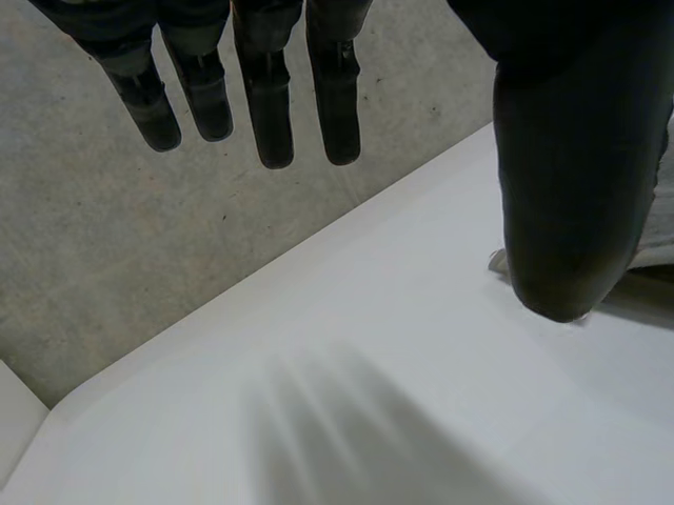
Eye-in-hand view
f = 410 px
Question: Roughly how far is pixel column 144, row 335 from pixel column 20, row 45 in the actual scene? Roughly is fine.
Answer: 416 mm

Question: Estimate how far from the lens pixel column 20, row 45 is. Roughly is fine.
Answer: 524 mm

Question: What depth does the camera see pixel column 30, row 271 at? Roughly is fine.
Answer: 560 mm

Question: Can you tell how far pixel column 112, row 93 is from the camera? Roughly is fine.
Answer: 566 mm

